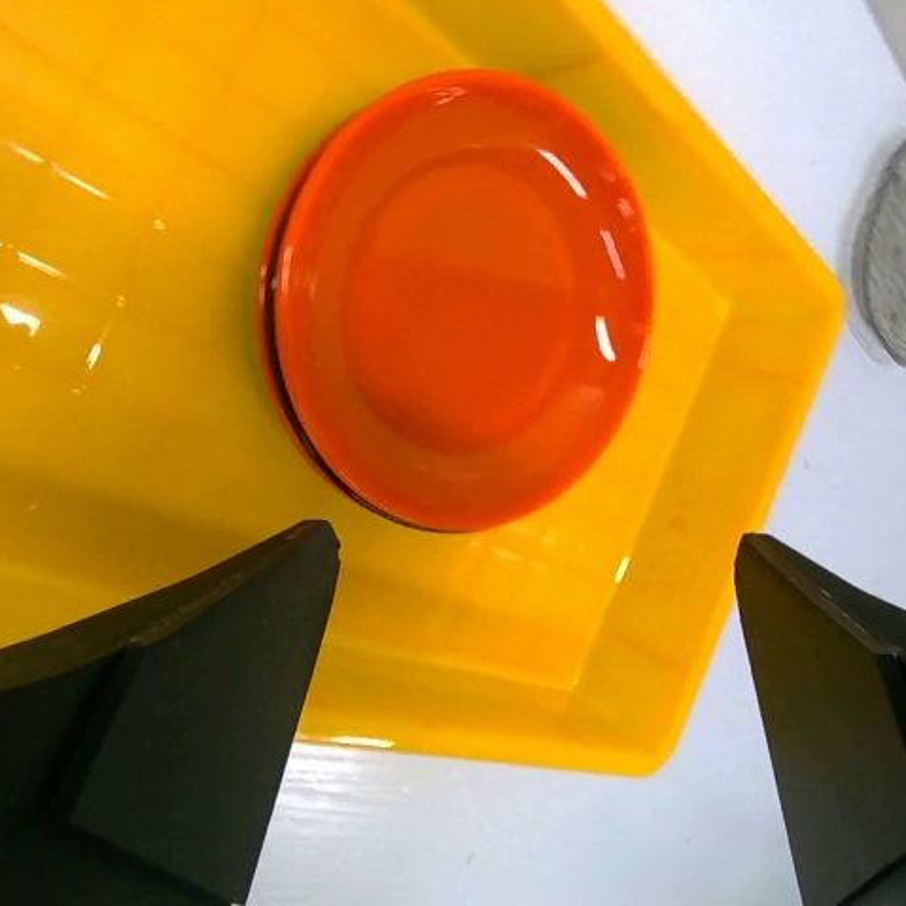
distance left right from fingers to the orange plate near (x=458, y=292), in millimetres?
left: 31mm
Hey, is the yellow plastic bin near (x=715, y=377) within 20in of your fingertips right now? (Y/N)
Y
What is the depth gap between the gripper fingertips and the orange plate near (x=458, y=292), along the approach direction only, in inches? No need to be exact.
approximately 5in
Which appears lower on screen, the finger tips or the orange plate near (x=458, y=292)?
the finger tips
